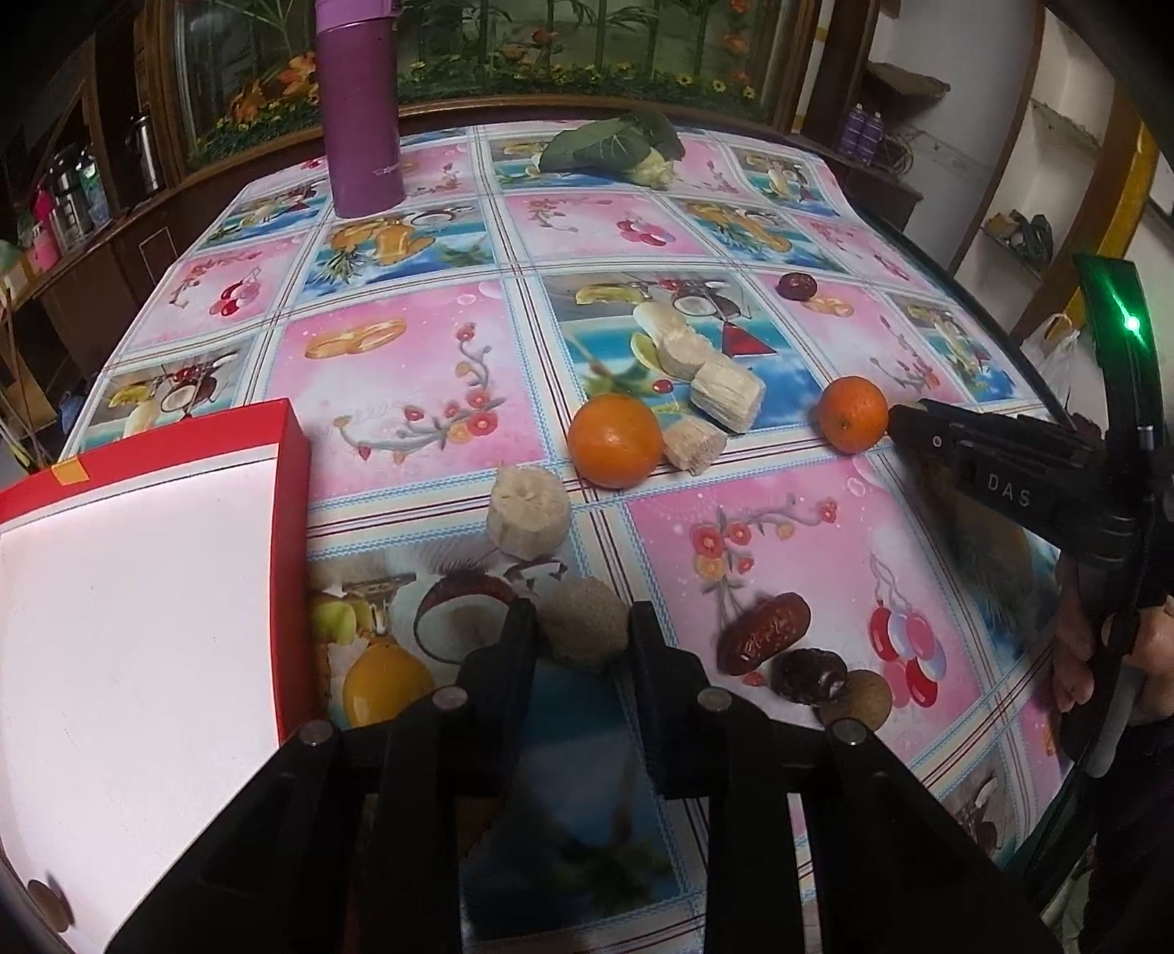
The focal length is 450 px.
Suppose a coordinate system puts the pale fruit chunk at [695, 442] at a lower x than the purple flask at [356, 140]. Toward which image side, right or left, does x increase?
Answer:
Left.
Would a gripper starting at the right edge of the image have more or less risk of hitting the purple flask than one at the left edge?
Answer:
Less.
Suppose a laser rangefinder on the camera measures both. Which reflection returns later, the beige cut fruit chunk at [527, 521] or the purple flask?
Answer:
The purple flask.
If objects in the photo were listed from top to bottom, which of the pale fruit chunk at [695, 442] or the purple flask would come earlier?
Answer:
The purple flask.
